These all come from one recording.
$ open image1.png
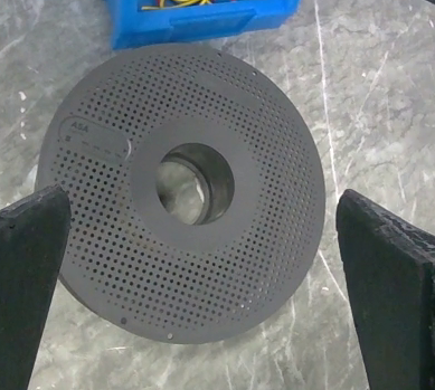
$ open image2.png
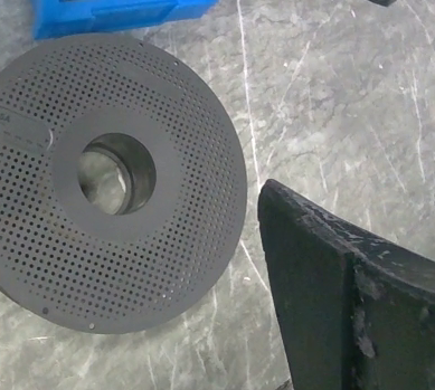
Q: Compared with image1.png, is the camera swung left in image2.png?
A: no
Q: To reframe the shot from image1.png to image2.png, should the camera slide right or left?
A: right
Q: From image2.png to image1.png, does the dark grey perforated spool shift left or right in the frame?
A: right
